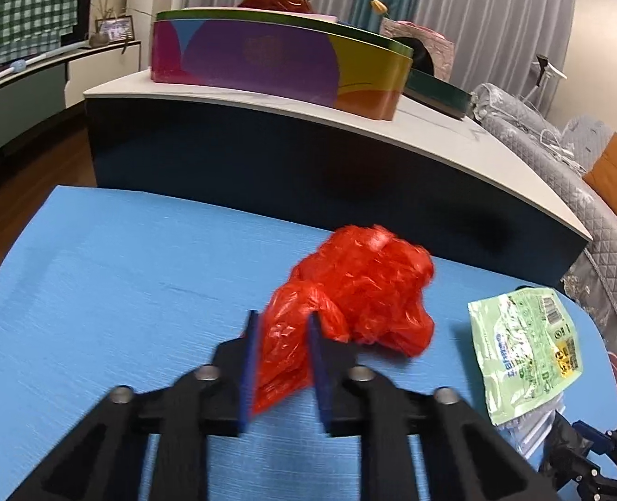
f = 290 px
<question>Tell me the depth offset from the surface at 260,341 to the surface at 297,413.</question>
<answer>2.6 centimetres</answer>
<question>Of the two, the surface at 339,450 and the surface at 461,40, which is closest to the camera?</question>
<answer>the surface at 339,450</answer>
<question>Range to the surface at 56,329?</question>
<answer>12.5 centimetres</answer>
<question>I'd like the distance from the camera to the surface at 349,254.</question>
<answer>15.2 centimetres</answer>
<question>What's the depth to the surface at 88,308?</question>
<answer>14.5 centimetres</answer>
